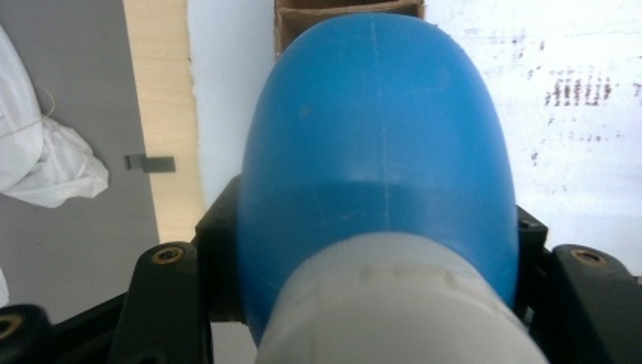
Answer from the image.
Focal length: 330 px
which nearer the spot at (123, 143) vs the spot at (576, 31): the spot at (576, 31)
the spot at (84, 134) depth value: 1116 millimeters
the spot at (35, 235) depth estimate: 1210 millimeters
camera depth of the spot at (418, 135): 68 millimeters
